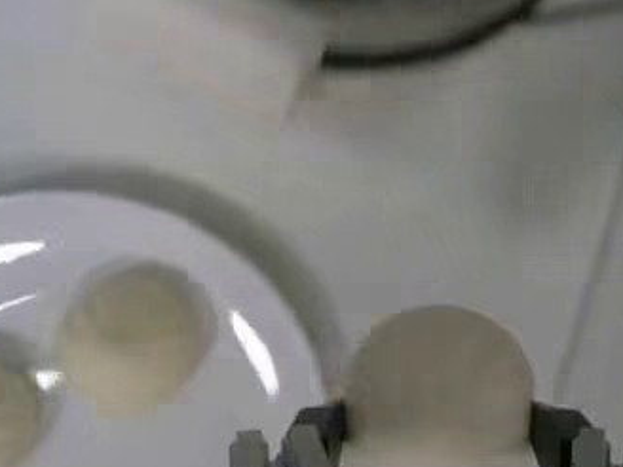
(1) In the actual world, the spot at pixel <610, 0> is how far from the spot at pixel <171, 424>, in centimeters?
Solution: 50.6 centimeters
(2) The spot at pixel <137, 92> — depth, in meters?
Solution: 0.460 meters
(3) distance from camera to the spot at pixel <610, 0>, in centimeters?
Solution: 53.0 centimeters
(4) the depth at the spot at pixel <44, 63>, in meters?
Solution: 0.452 meters
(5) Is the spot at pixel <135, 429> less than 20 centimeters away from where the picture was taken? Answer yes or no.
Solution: no
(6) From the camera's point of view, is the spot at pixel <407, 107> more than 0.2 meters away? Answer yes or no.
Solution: yes
